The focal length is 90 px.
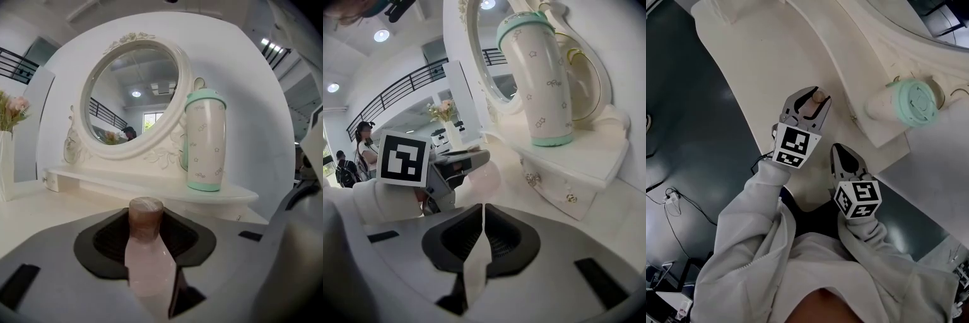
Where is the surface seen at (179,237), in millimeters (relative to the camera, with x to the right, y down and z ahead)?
(17, 63, 68)

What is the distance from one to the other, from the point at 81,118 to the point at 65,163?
0.235 meters

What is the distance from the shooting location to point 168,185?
0.190 m

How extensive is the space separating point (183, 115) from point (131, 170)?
233 mm

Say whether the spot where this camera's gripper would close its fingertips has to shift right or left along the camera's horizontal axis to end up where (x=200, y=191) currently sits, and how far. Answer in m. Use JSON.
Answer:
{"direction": "right", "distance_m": 0.080}

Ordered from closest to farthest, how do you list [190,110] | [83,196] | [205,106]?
[205,106] < [190,110] < [83,196]

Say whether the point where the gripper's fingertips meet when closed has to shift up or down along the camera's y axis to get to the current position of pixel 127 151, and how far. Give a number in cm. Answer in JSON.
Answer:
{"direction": "up", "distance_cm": 8.4}

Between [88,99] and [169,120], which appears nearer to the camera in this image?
[169,120]

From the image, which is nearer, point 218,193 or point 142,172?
point 218,193

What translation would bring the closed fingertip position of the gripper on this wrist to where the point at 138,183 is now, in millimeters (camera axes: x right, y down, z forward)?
(-34, -8, 75)

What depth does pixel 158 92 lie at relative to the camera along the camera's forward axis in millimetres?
298

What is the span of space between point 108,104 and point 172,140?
325 millimetres

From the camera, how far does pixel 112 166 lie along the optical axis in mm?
304

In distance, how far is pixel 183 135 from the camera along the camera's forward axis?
0.266 m

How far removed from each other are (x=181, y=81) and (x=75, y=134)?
0.469 metres

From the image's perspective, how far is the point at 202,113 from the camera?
0.154m

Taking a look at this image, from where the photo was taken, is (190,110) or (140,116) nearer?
(190,110)

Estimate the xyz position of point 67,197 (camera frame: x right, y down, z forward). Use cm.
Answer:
(-30.4, 12.2, 21.2)

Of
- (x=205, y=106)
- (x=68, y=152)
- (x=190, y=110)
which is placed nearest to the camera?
(x=205, y=106)

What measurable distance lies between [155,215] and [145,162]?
0.212 metres

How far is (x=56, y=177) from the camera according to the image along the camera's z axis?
21.5 cm

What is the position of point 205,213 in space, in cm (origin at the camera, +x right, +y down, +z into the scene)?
(7.9, 9.0, 15.2)

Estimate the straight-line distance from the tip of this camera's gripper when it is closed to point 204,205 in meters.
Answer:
0.094

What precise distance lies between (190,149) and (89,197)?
1.098 ft

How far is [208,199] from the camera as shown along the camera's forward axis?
143 mm

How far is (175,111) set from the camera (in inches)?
10.11

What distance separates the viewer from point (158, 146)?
0.277 metres
